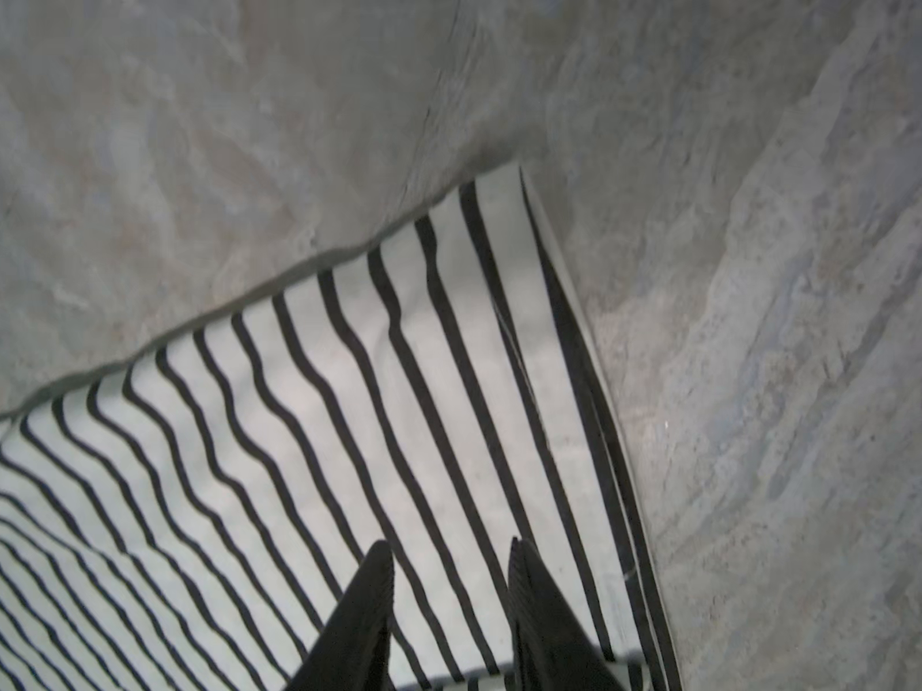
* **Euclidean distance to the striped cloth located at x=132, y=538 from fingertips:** 18 centimeters.
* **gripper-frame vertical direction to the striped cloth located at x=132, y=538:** Down.
